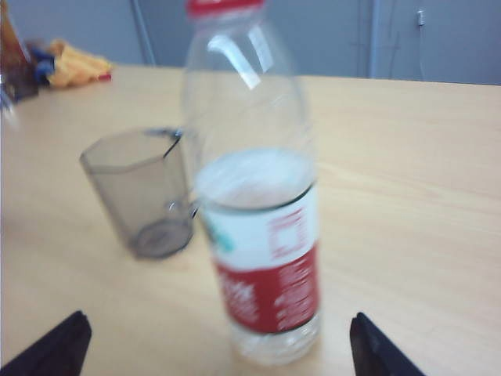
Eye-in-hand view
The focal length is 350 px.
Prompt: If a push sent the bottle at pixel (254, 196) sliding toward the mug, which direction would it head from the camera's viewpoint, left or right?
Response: Left.

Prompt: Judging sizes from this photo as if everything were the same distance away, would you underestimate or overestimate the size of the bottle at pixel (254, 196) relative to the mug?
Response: Overestimate.

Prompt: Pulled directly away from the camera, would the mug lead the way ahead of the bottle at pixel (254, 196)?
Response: Yes.

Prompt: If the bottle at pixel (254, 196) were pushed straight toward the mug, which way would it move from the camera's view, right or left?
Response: Left.

